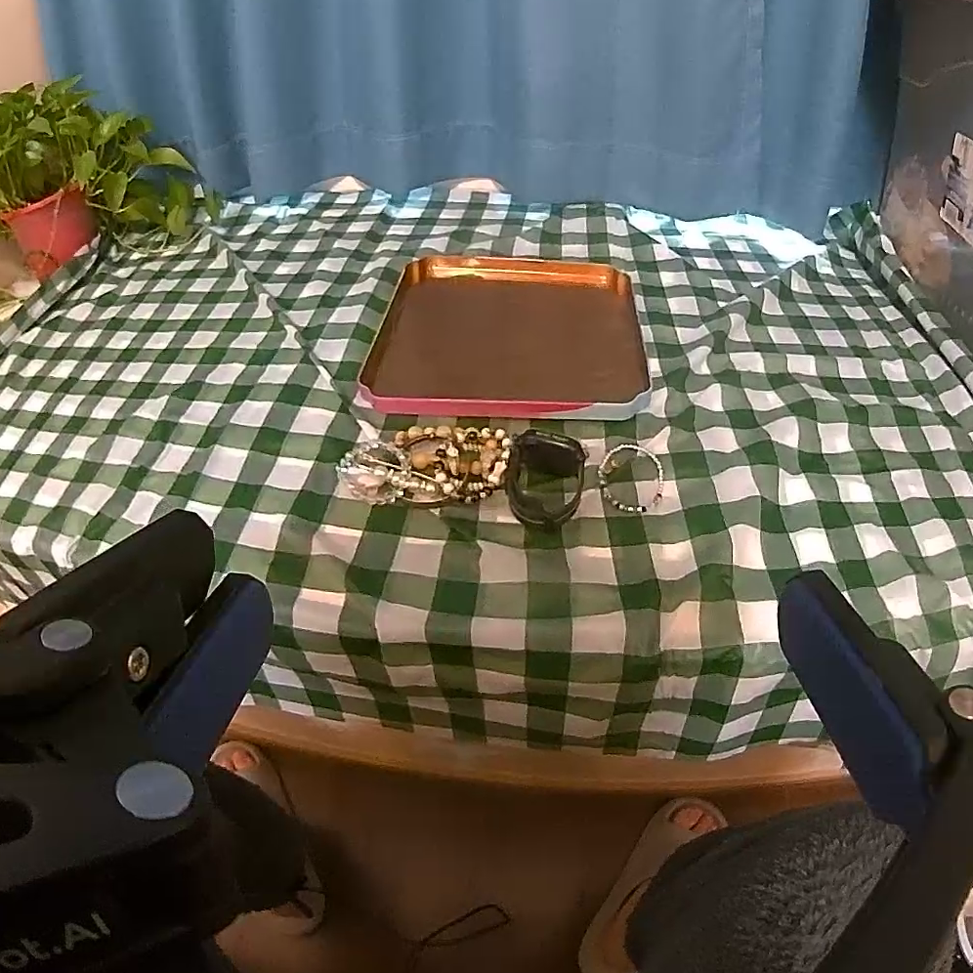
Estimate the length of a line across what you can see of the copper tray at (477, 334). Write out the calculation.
Actual span ≈ 26.1 cm
Edges: (378, 333), (642, 342)
Span in pixels = √((642 - 378)² + (342 - 333)²) = 264 px
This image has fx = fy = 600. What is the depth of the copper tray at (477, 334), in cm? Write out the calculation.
Depth = focal length · actual span / span in pixels = 600 · 26.1 / 264 = 59.3 cm
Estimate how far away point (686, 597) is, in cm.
35.7
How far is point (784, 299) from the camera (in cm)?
66.4
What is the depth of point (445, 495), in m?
0.42
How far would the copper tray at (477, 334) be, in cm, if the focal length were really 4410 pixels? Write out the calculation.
Depth = focal length · actual span / span in pixels = 4410 · 26.1 / 264 = 436.0 cm
